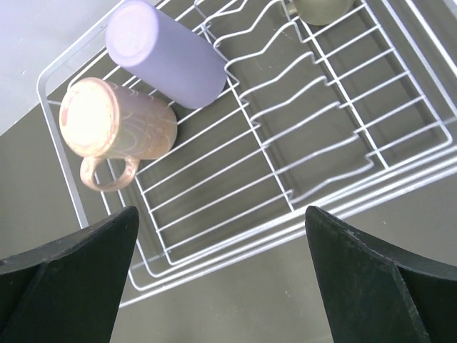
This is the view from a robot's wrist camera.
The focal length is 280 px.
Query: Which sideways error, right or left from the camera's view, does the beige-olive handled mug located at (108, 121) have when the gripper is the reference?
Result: left
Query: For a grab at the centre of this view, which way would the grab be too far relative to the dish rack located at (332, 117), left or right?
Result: left
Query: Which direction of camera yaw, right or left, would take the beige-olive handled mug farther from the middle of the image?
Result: right
